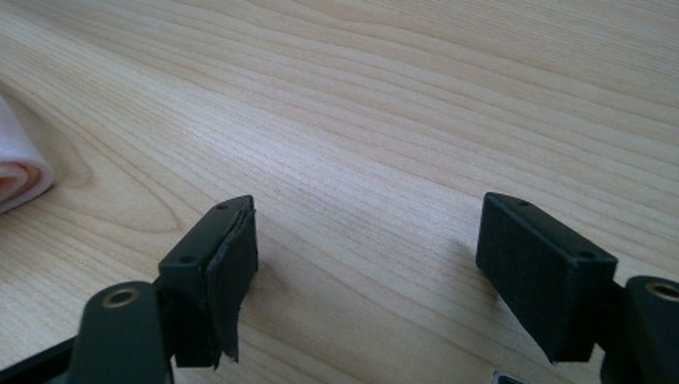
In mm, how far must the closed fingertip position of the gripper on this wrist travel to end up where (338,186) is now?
14

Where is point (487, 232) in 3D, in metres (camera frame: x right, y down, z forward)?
(0.037, 0.010, 0.086)

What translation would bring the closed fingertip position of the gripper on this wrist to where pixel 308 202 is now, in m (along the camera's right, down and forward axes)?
(-0.019, -0.003, 0.004)

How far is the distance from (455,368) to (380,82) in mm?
107

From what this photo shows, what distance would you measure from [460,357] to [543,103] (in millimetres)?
105

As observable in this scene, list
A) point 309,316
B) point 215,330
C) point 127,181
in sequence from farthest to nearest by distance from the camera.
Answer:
point 127,181 > point 309,316 > point 215,330

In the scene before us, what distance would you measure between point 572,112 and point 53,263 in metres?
0.190

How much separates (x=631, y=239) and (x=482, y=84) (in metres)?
0.077

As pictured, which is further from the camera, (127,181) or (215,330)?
(127,181)

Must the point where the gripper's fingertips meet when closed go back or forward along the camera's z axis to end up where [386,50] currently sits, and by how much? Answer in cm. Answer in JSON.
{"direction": "forward", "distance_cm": 4.3}

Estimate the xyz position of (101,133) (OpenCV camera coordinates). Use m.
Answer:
(-0.090, -0.022, 0.132)

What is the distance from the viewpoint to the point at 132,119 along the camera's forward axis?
0.135 m

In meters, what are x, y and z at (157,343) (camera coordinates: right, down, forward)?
(-0.026, 0.022, 0.049)

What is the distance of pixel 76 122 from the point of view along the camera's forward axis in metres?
0.135

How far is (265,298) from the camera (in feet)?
0.332

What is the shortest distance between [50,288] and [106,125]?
0.063 m

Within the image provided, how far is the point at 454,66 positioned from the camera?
0.150m

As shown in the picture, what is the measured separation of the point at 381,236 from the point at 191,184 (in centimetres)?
6.7

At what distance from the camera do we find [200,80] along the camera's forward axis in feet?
0.478

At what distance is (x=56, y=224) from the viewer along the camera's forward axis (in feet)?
0.370

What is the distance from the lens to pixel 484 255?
98mm

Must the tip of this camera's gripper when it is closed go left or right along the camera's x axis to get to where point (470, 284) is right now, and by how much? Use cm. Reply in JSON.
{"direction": "right", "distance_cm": 3.0}

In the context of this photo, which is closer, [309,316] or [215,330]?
[215,330]

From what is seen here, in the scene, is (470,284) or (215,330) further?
(470,284)

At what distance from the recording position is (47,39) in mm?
160

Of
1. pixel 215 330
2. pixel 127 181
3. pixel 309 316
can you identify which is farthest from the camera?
pixel 127 181

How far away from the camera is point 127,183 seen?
0.121 metres
